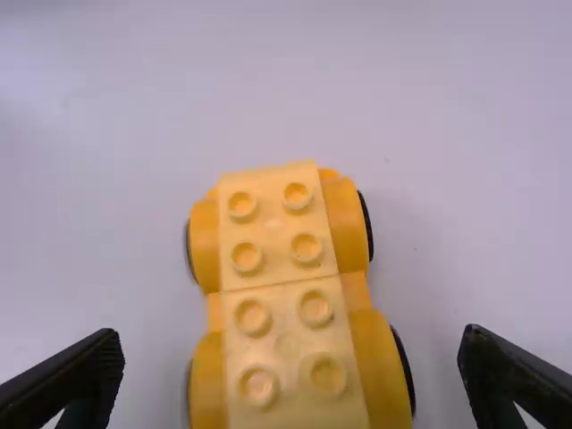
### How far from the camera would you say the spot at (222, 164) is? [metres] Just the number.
0.157

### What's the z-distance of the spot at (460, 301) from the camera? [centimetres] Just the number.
12.0

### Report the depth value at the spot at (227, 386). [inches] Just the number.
3.1

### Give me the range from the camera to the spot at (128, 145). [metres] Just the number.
0.168

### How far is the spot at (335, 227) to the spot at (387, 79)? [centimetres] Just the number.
10.6

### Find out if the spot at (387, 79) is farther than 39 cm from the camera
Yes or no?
no

